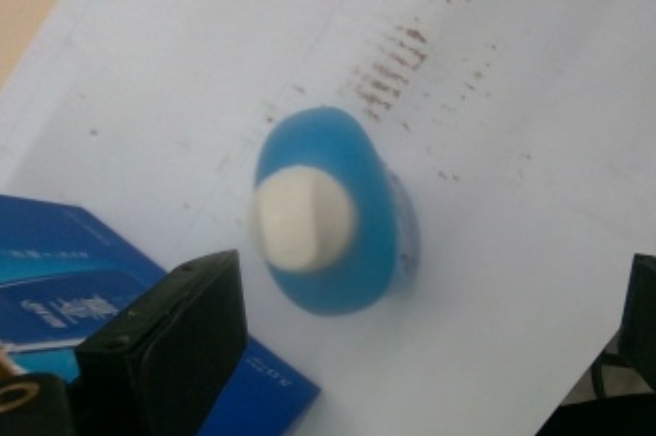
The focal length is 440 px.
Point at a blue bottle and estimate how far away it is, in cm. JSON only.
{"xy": [333, 213], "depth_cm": 12.9}
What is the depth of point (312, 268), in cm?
12.6
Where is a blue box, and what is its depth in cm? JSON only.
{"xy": [51, 276], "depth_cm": 23.9}
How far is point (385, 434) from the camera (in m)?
0.318
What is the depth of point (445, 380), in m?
0.312
